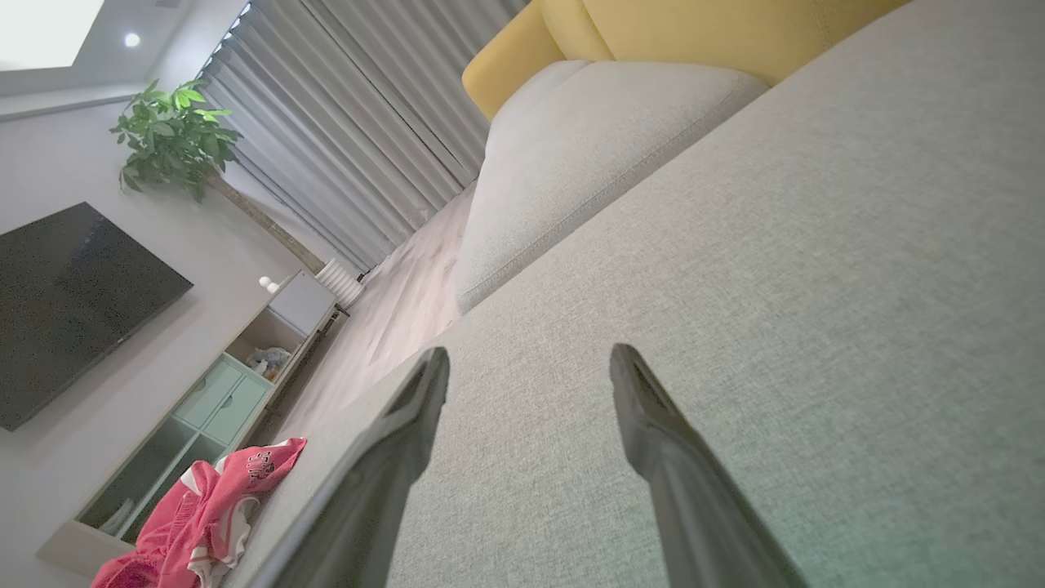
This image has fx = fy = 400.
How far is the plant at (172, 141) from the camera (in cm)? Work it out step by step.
Real size ≈ 71.2 cm
Edge pixels: (132, 188), (201, 109)
Size in pixels = sqrt((201 - 132)^2 + (188 - 109)^2) = 105 px
Depth = focal length * real size / size in pixels = 400 * 71.2 / 105 = 271.2 cm
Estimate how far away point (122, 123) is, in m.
2.51
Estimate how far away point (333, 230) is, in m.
3.86
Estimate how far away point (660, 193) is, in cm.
33.9
